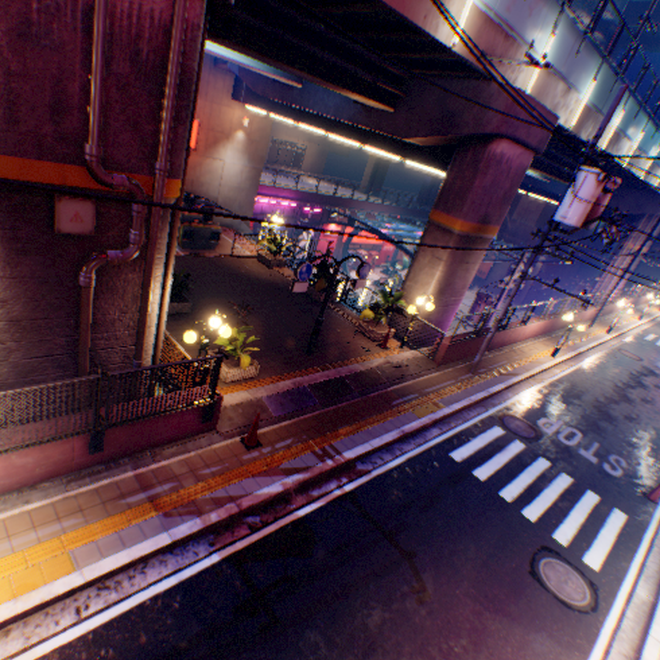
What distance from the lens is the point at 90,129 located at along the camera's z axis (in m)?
6.30

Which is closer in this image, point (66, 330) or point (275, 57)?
point (66, 330)

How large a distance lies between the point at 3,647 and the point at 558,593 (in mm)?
9784

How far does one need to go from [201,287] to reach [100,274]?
27.9 feet

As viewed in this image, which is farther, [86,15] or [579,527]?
[579,527]

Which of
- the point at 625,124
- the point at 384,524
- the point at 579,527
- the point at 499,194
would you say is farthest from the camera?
the point at 625,124

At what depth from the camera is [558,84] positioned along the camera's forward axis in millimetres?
16857

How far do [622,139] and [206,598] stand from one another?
94.9ft

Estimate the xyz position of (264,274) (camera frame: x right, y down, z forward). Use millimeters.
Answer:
(-3013, -2481, 19558)

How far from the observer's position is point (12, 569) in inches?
231

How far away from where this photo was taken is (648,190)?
3718 centimetres

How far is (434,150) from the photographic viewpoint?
17.2m

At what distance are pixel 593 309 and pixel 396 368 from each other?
72.7ft

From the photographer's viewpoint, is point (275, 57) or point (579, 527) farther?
point (275, 57)

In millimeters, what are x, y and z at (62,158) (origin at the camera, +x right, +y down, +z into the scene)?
(-4041, -2570, 6407)

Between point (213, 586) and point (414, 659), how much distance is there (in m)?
3.44

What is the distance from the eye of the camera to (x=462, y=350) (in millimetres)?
17544

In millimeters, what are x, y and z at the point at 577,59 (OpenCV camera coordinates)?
(9044, -9886, 16825)

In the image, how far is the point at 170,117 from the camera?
694 centimetres

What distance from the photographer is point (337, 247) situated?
45035mm

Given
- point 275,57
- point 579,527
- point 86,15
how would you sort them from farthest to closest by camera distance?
point 275,57 > point 579,527 > point 86,15

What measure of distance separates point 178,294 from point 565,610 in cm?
1302

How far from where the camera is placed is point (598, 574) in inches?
386
